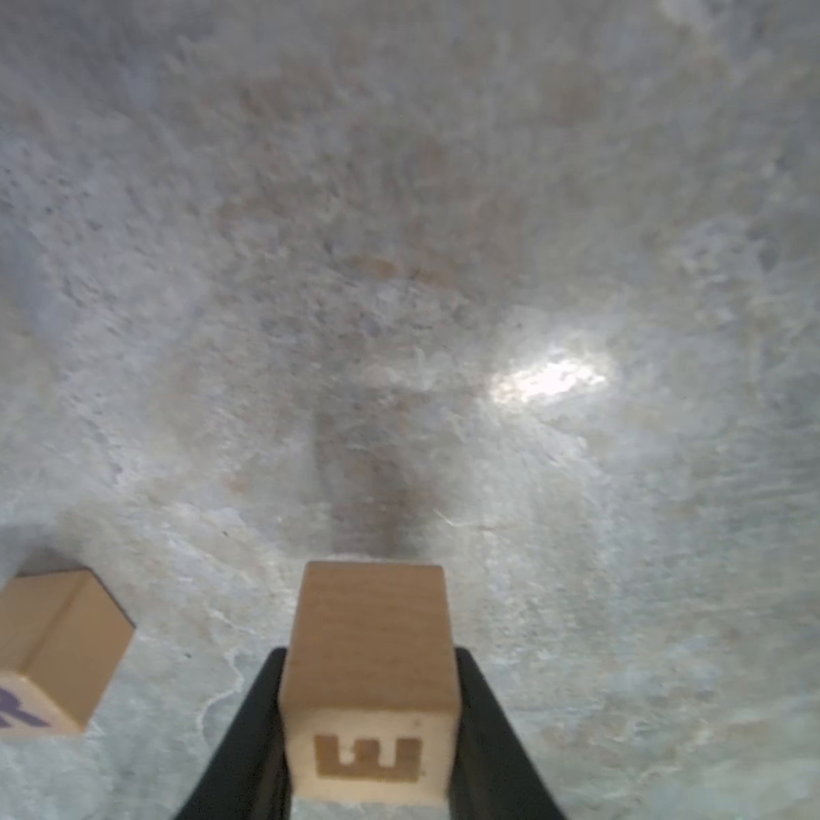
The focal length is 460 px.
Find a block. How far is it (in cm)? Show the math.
Pixel: (370, 676)
Edge pixels: (281, 679), (458, 686)
Size in the image = √((458 - 281)² + (686 - 679)²) = 177 px
Physical size ≈ 3.0 cm
Distance from the camera = focal length × physical size / size in the image = 460 × 3.0 / 177 = 7.8 cm
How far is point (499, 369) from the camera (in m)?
0.090
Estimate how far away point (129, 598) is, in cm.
14.1
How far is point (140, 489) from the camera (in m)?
0.116
